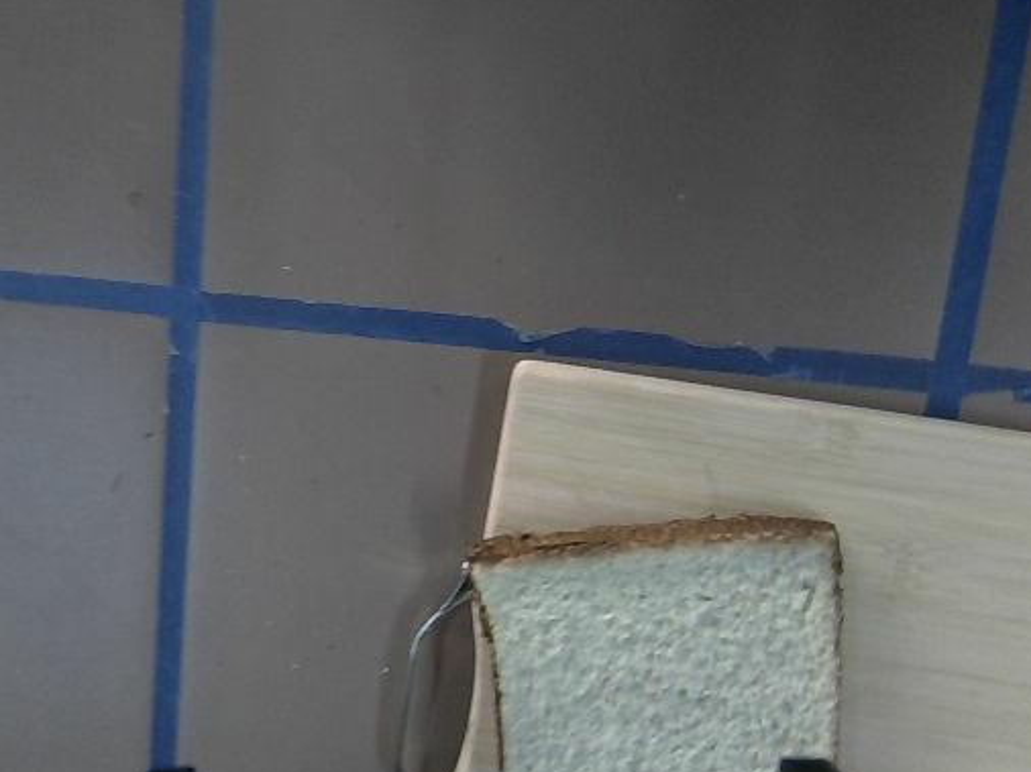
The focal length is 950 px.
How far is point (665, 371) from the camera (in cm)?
29.5
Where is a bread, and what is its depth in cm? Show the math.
Position in the image: (667, 650)
Endpoints: (500, 740), (836, 716)
Size in pixels = √((836 - 500)² + (740 - 716)²) = 337 px
Actual size ≈ 10.0 cm
Depth = focal length · actual size / size in pixels = 950 · 10.0 / 337 = 28.2 cm
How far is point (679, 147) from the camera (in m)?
0.282
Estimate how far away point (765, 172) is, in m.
0.279
